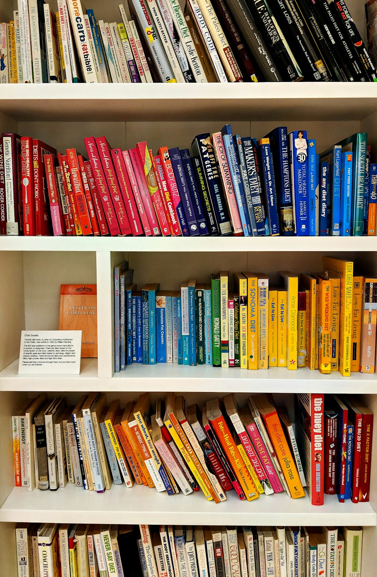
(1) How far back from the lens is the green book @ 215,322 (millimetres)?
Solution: 1295 mm
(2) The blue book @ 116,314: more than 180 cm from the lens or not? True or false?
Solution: false
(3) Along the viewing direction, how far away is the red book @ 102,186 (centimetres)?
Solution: 122.7 cm
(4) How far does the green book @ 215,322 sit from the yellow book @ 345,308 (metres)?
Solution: 0.281 m
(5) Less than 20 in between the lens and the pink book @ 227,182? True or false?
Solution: false
